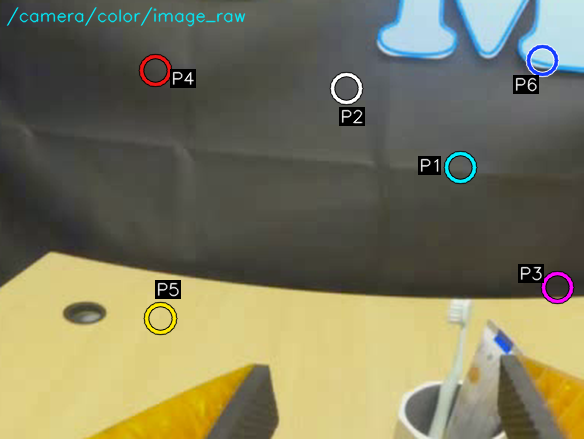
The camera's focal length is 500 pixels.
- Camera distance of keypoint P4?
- Estimated at 78.4 centimetres.
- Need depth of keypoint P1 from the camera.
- Close to 76.0 centimetres.
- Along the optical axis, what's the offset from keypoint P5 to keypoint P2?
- 12.1 centimetres farther.
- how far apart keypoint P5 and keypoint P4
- Around 46.4 centimetres, point to point.
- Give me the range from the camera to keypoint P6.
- That's 68.0 centimetres.
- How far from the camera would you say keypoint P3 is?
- 78.9 centimetres or so.
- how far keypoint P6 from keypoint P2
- 33.7 centimetres
